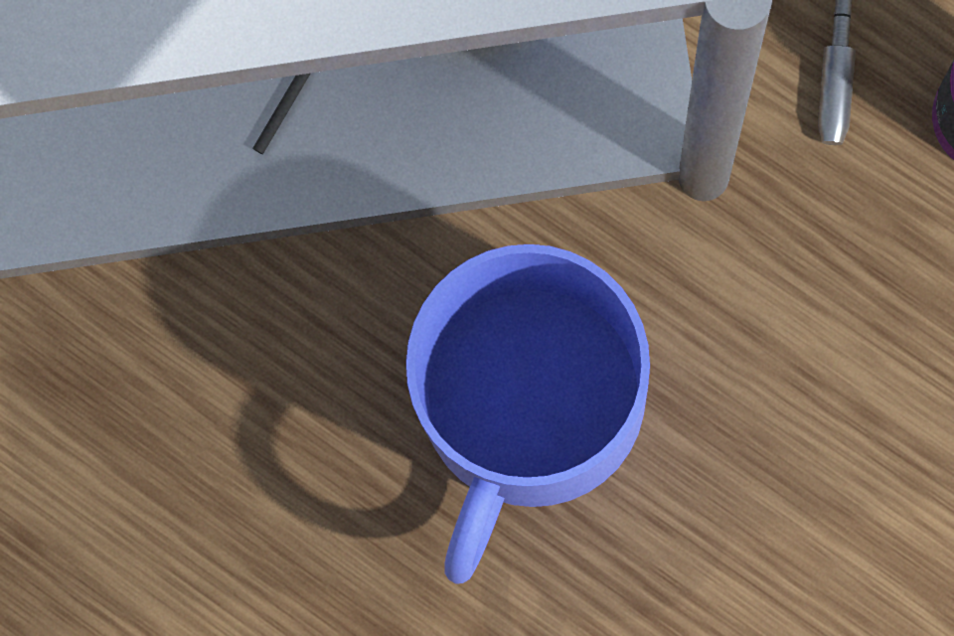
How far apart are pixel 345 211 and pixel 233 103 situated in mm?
61

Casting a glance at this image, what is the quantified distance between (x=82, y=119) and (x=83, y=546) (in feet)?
0.54

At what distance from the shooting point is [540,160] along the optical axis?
1156 mm

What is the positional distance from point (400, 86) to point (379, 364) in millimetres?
107

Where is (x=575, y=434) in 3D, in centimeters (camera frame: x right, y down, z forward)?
(3.8, 4.5, 115.4)

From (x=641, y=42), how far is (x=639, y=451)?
15.7 centimetres

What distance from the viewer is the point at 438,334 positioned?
1135 millimetres

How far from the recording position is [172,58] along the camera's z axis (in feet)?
2.93

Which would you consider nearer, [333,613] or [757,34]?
[757,34]

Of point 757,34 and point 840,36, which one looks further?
point 840,36

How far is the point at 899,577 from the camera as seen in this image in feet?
3.76

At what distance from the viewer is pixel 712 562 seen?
1150mm

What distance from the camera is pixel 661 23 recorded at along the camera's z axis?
3.811 ft

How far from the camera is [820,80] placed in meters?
1.17

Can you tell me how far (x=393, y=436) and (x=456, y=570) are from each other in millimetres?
93

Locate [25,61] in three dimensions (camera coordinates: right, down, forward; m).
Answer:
(-0.133, -0.076, 0.894)

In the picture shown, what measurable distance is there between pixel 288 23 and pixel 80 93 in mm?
65

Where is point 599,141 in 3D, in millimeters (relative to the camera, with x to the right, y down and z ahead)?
(47, -67, 1156)

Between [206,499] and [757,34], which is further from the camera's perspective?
[206,499]

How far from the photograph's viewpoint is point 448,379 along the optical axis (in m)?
1.16

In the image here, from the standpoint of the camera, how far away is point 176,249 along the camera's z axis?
1.17 m
